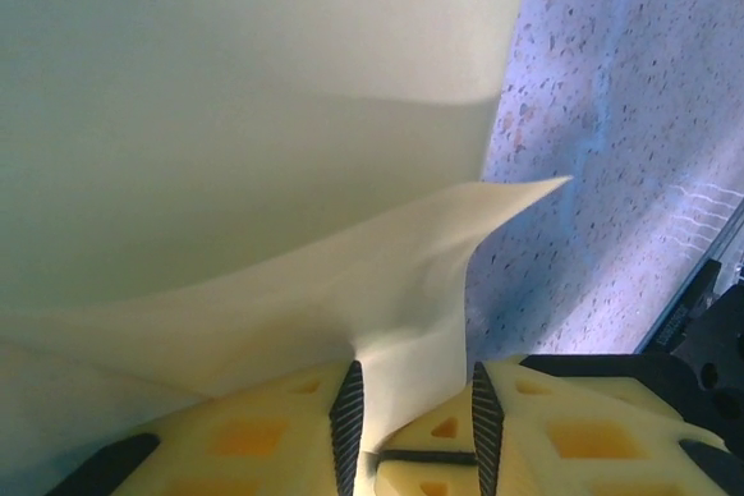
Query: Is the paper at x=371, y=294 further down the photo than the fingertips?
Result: No.
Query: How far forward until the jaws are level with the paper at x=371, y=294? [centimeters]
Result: 0.7 centimetres.
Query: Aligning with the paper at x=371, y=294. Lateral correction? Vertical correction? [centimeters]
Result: Left 0.8 centimetres / up 1.6 centimetres.
